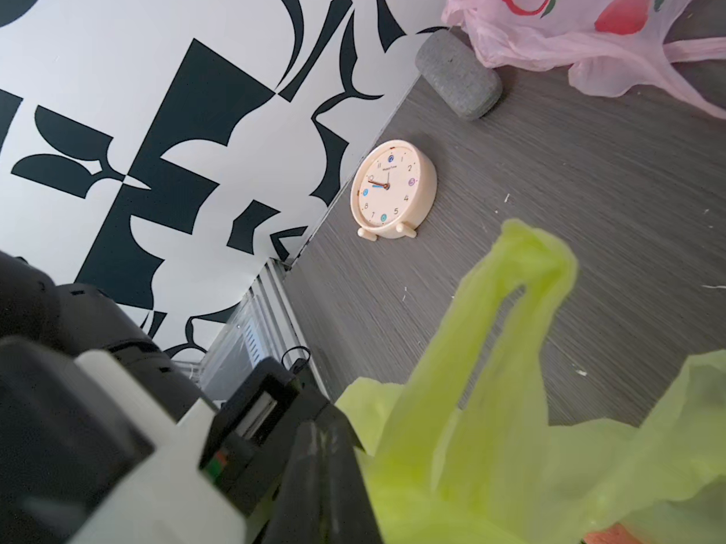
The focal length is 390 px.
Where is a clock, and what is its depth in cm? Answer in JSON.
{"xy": [396, 176], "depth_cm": 52.3}
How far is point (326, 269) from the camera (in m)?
0.62
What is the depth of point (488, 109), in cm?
46.3
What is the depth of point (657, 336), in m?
0.30
